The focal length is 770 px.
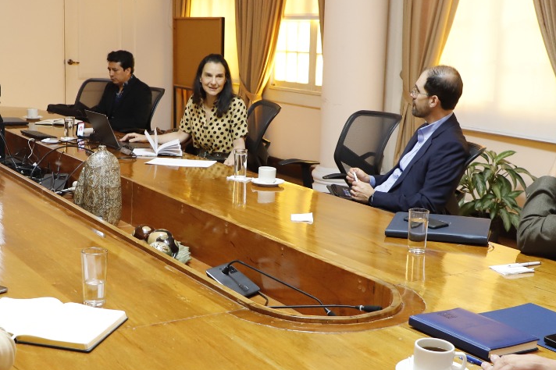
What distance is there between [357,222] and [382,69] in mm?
3304

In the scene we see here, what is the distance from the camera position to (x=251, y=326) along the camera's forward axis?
1733 mm

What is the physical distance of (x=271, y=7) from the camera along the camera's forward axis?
702 centimetres

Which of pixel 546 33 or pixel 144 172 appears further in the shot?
pixel 546 33

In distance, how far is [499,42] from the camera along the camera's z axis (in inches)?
204

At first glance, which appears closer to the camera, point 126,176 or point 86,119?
point 126,176

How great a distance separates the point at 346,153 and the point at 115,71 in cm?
198

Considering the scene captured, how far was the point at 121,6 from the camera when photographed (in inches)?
327

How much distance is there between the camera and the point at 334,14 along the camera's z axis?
580 centimetres

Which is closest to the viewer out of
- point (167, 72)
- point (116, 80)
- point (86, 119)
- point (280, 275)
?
point (280, 275)

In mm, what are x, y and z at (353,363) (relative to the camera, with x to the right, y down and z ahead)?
(148, 357, 1562)

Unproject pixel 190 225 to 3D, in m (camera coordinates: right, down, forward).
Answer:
(-0.33, 0.15, 2.88)

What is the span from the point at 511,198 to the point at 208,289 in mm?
3313

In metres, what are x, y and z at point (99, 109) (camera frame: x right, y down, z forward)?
(-1.39, -0.58, 5.92)

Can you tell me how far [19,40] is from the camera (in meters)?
7.73

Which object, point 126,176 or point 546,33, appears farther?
point 546,33

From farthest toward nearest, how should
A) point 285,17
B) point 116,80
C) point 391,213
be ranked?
point 285,17
point 116,80
point 391,213

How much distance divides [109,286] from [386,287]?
711 millimetres

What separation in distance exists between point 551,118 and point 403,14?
1.42 m

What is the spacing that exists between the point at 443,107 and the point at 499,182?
1.57 metres

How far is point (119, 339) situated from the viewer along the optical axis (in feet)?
5.33

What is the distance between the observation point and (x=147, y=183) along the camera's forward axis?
3.32 m

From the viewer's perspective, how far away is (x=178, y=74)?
8.29m
